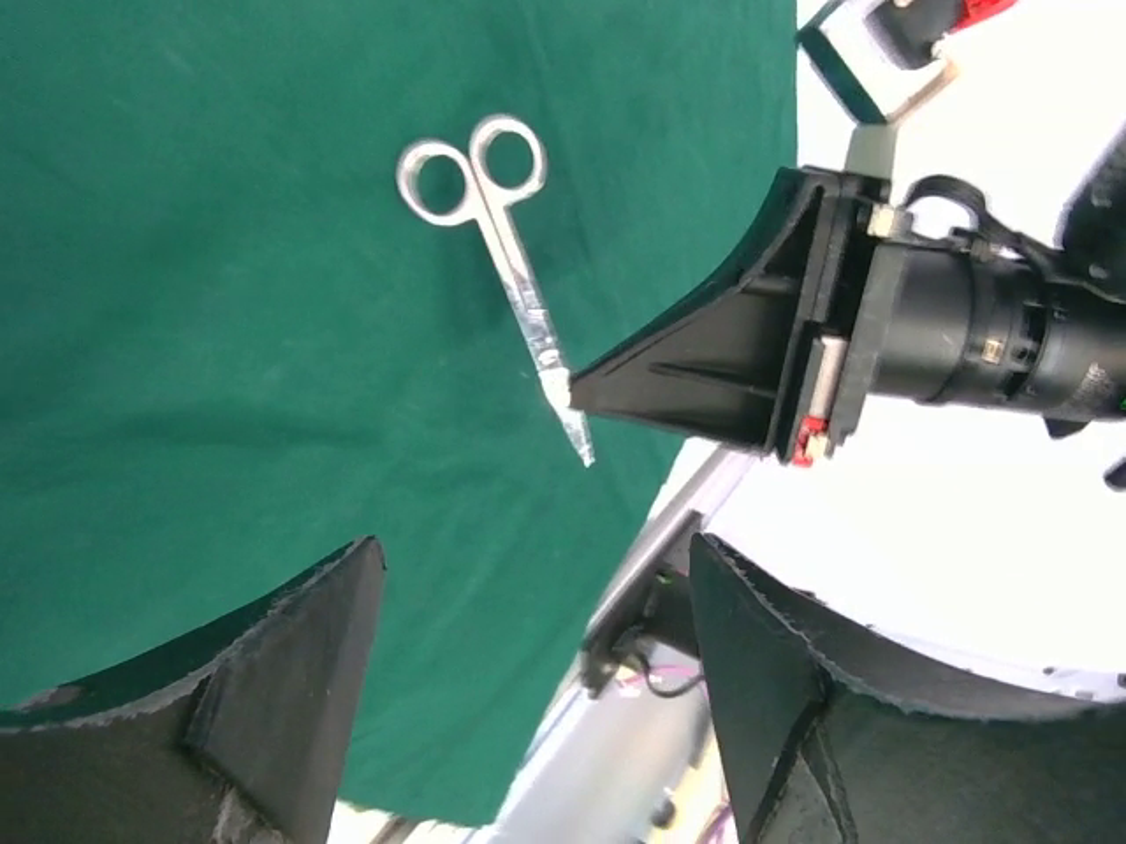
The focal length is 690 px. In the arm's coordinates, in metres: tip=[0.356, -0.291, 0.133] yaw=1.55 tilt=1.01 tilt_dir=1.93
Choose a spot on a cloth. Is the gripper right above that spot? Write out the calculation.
Cloth: pixel (264, 368)
Going straight down, the gripper lands at: (225, 400)
Offset right in the image ~ 0.015 m
Offset up in the image ~ 0.005 m
Image right, in the arm's axes = (cos(yaw), sin(yaw)) = (cos(1.55), sin(1.55)) = (0.021, 1.000)
Image up, in the arm's axes = (-sin(yaw), cos(yaw)) = (-1.000, 0.021)
Move = offset right * image right + offset up * image up = 0.015 * (0.021, 1.000) + 0.005 * (-1.000, 0.021) = (-0.005, 0.015) m
Target = tip + move = (0.356, -0.291) + (-0.005, 0.015) = (0.351, -0.276) m
Length of the move = sqrt((-0.005)**2 + 0.015**2) = 0.016 m
Lined up (within 0.02 m)? 0.016 < 0.02, so yes
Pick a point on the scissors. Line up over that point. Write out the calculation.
Scissors: pixel (486, 201)
Going straight down, the gripper lands at: (225, 400)
Offset right in the image ~ 0.109 m
Offset up in the image ~ 0.040 m
Image right, in the arm's axes = (cos(yaw), sin(yaw)) = (cos(1.55), sin(1.55)) = (0.021, 1.000)
Image up, in the arm's axes = (-sin(yaw), cos(yaw)) = (-1.000, 0.021)
Move = offset right * image right + offset up * image up = 0.109 * (0.021, 1.000) + 0.040 * (-1.000, 0.021) = (-0.038, 0.110) m
Target = tip + move = (0.356, -0.291) + (-0.038, 0.110) = (0.318, -0.181) m
Length of the move = sqrt((-0.038)**2 + 0.110**2) = 0.116 m
Lined up to begin with (within 0.02 m)? 0.116 >= 0.02, so no
